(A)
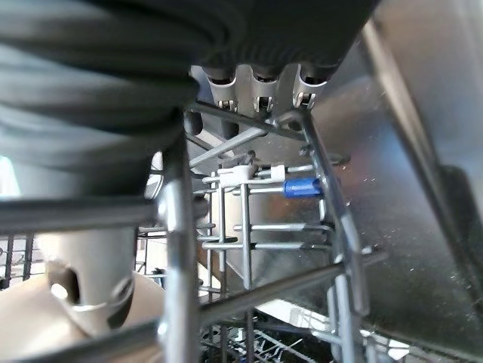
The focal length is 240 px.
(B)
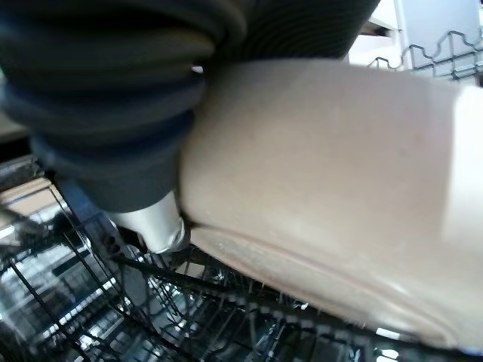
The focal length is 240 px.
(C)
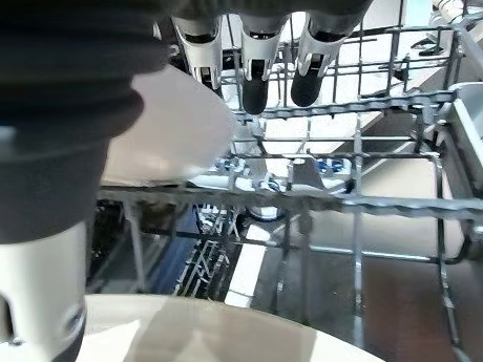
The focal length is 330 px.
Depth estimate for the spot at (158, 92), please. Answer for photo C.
Roughly 12.1 cm
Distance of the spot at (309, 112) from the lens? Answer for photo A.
Roughly 13.0 cm
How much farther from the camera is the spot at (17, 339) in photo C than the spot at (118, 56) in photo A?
2.4 cm
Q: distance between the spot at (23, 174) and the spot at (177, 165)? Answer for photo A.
Roughly 3.5 cm
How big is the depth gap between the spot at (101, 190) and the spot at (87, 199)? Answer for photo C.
Roughly 9.3 cm
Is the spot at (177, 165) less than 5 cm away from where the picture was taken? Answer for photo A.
No
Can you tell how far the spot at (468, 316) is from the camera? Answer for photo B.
Roughly 7.4 cm
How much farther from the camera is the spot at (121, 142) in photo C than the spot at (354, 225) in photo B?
4.9 cm
